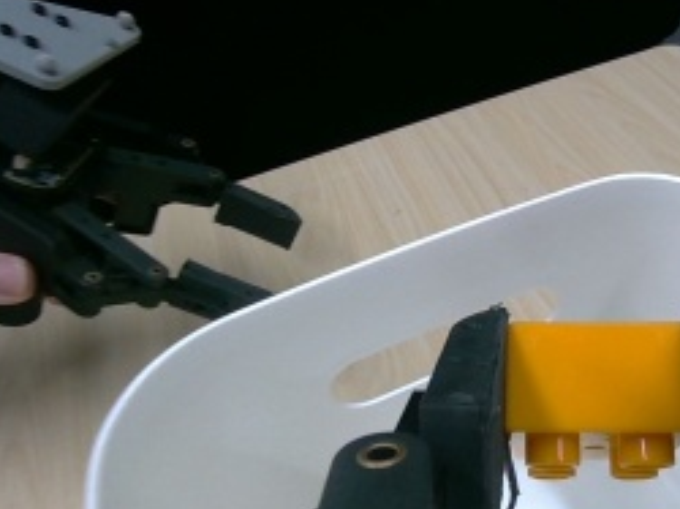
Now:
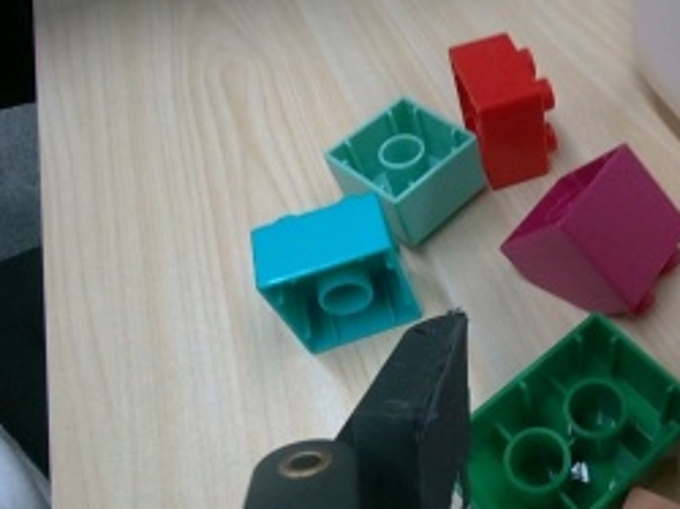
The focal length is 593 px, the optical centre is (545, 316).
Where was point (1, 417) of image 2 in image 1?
out of view
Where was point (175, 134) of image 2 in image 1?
out of view
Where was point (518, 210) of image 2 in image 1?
out of view
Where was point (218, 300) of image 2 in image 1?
out of view
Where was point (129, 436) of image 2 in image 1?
out of view
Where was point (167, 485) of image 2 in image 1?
out of view
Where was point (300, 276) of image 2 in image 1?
out of view
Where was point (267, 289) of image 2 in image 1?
out of view
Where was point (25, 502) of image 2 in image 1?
out of view
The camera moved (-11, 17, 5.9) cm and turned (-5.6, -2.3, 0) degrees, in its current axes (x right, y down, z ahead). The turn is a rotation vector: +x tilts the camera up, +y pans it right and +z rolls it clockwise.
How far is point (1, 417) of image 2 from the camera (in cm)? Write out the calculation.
Match in image 1: out of view, so can't triangulate
Estimated depth ~ 22.5 cm
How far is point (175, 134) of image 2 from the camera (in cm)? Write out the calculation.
Match in image 1: out of view, so can't triangulate
Estimated depth ~ 20.9 cm
